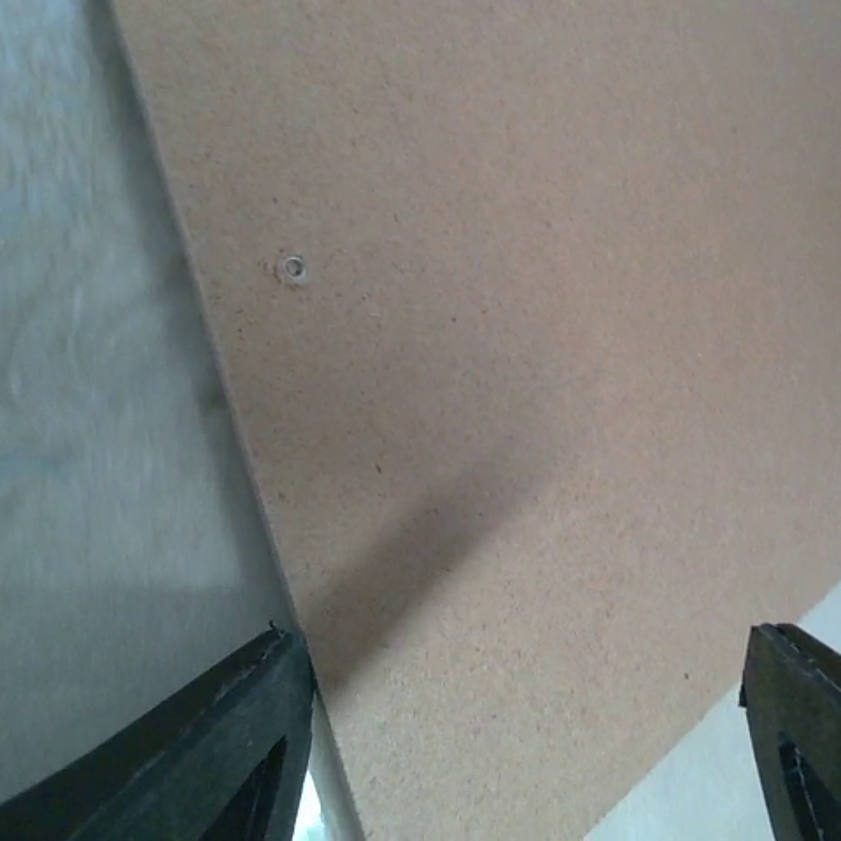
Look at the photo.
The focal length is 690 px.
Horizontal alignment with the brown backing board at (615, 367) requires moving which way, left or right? right
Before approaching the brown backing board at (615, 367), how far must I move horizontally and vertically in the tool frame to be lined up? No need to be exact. 0.02 metres right and 0.02 metres up
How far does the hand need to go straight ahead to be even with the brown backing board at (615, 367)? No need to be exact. 0.06 metres
